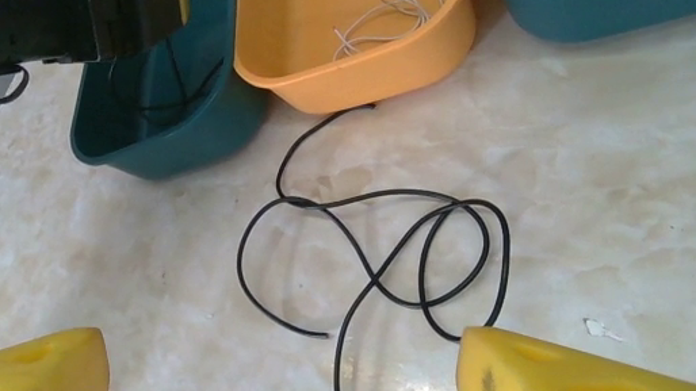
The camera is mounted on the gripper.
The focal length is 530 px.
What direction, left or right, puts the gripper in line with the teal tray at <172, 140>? Left, as far as I can tell.
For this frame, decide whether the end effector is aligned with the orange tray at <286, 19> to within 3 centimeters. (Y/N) Y
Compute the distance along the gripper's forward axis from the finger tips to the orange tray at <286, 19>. 37.1 centimeters along the approach axis.
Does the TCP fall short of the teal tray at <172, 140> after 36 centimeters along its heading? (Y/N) N
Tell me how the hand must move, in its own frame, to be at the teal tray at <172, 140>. Move 7.2 centimeters to the left, 7.8 centimeters down and 26.3 centimeters forward.
